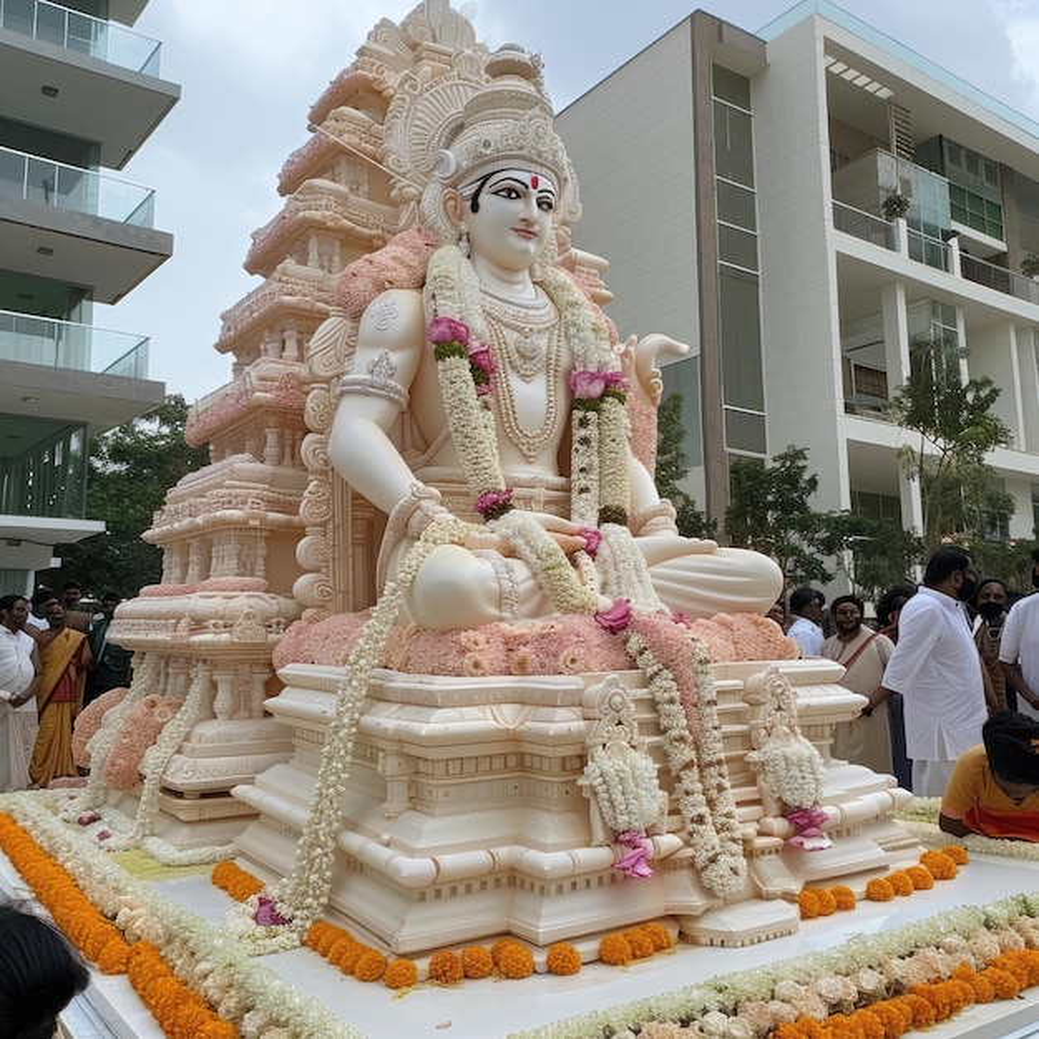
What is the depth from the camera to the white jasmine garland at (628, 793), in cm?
322.7
